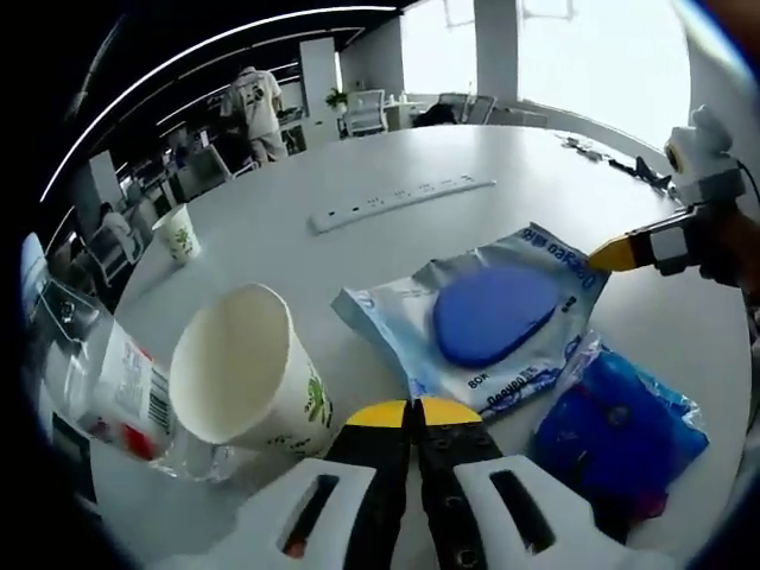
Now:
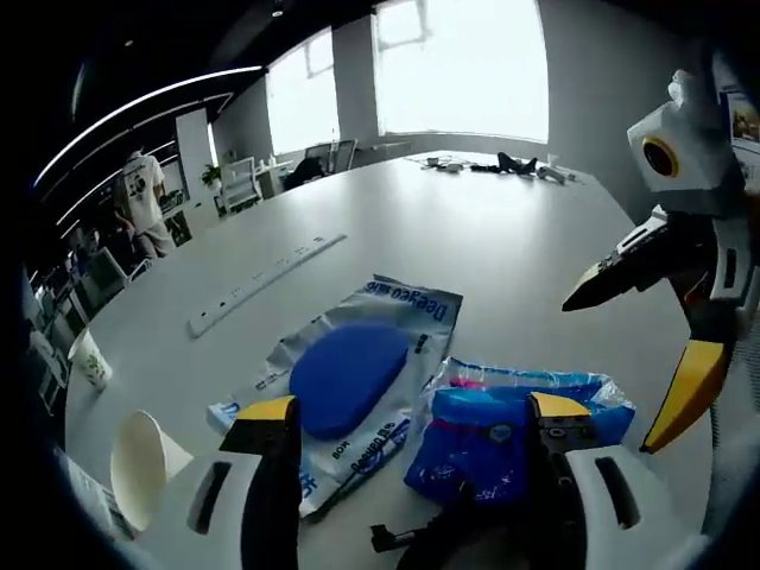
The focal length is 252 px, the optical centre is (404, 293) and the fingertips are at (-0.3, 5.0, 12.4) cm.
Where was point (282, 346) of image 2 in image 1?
[431, 266]
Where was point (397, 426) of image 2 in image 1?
[538, 373]
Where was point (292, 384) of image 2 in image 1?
[438, 306]
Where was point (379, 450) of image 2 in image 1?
[518, 391]
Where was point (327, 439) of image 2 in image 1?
[466, 368]
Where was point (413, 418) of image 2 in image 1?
[559, 374]
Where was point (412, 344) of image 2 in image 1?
[561, 302]
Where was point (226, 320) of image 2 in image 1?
[358, 224]
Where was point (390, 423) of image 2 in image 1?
[532, 367]
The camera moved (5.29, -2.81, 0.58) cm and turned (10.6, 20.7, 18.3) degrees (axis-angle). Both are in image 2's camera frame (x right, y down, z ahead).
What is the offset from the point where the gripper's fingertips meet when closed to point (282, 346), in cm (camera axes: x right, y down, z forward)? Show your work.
Match in image 1: (431, 266)
Lens distortion: too large to triangulate
Depth by eye ≈ 19.8 cm
Right of the camera ≈ -10.8 cm
Down from the camera ≈ 4.6 cm
From the fingertips = (right, down, depth) − fingertips = (-10.8, 4.6, 19.8) − (-0.3, 5.0, 12.4) = (-10.5, -0.4, 7.4) cm
Would the fingertips close on that exact spot? no
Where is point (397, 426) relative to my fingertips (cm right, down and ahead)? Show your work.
Match in image 1: (538, 373)
Lens distortion: too large to triangulate
Depth by eye ≈ 14.7 cm
Right of the camera ≈ -0.5 cm
Down from the camera ≈ 8.6 cm
From the fingertips = (right, down, depth) − fingertips = (-0.5, 8.6, 14.7) − (-0.3, 5.0, 12.4) = (-0.2, 3.6, 2.3) cm
Would the fingertips close on that exact spot? no
